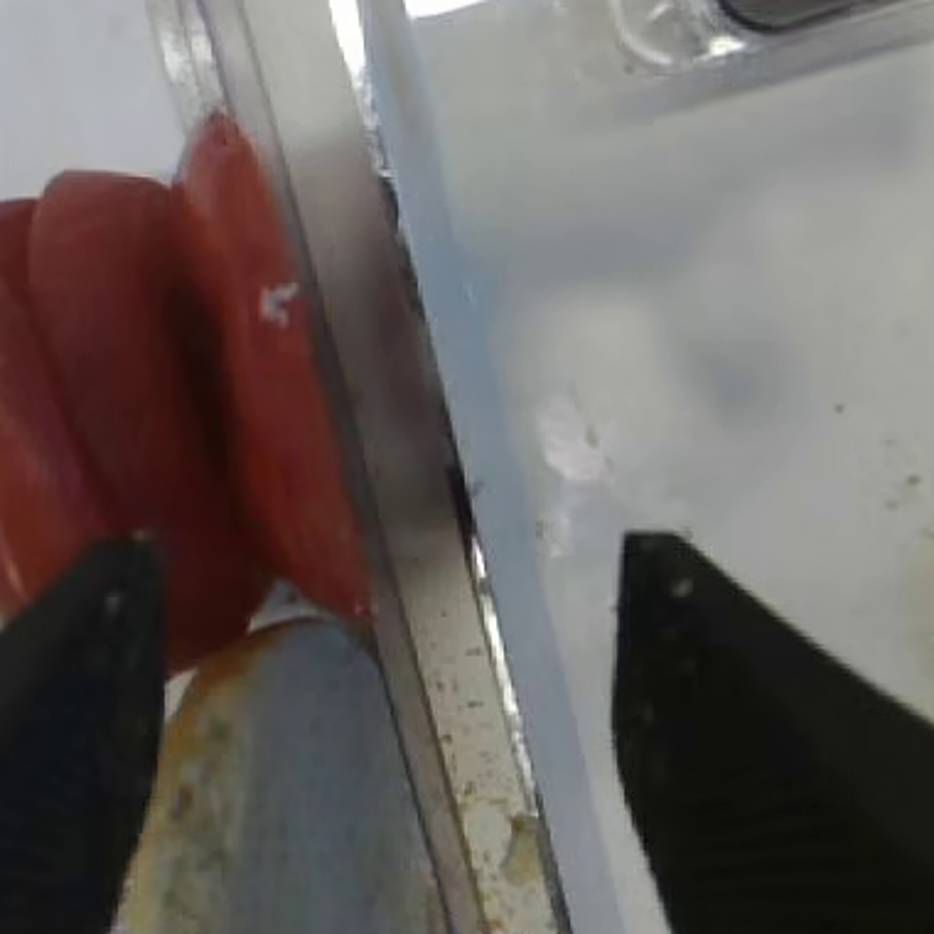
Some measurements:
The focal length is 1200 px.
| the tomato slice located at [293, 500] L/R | Left |
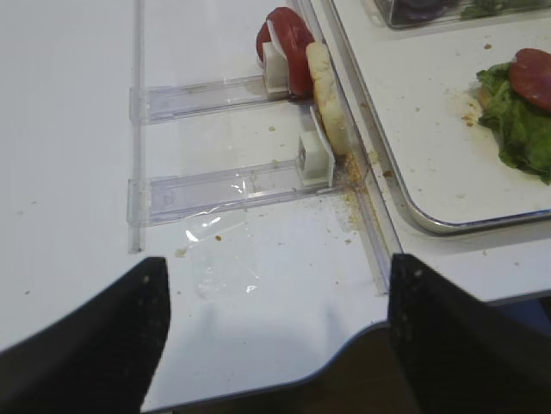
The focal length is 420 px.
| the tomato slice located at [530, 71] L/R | Right |
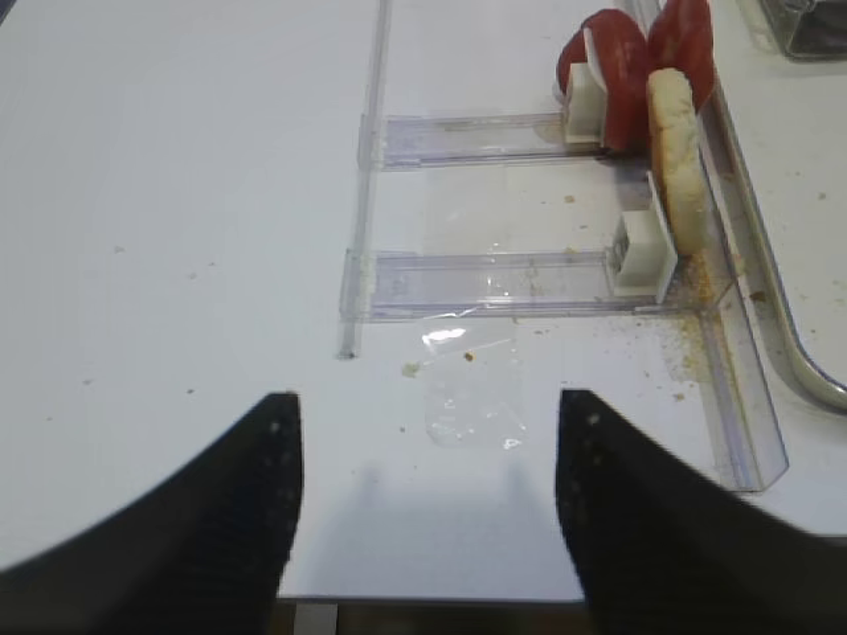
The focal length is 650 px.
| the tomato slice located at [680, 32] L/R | Right |
